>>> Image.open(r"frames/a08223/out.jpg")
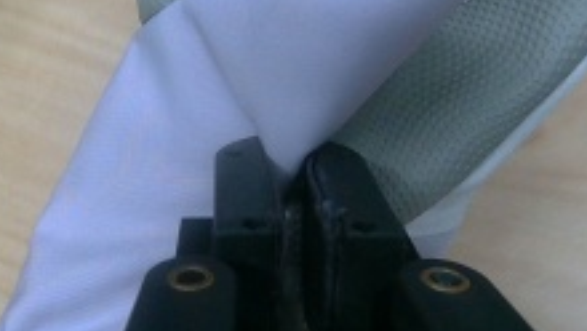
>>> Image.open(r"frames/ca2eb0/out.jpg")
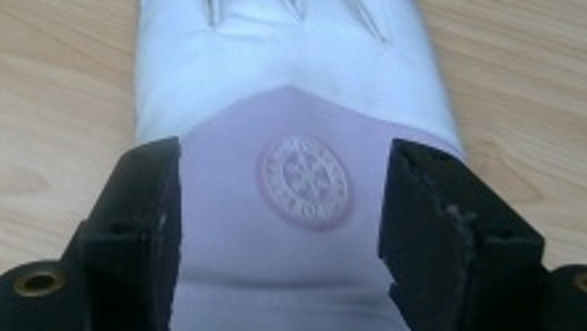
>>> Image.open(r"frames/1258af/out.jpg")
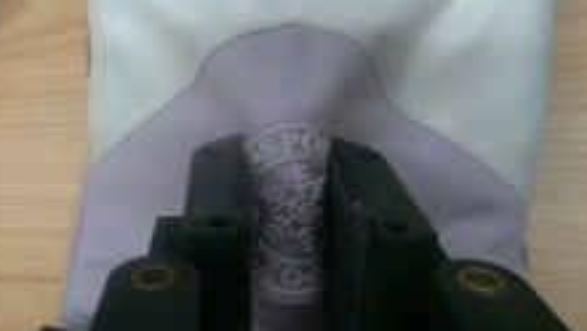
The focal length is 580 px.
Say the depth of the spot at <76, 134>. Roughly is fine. Roughly 169 mm.
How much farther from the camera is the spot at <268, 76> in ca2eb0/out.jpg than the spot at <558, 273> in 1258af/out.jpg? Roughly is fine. 43 mm.
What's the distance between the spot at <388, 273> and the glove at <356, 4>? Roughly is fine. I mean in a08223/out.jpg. Roughly 38 mm.
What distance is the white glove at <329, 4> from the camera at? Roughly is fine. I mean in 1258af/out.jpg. Roughly 98 mm.
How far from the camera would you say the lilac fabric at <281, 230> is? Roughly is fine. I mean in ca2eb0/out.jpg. Roughly 160 mm.
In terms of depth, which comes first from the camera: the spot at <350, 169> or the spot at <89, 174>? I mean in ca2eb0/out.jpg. The spot at <350, 169>.
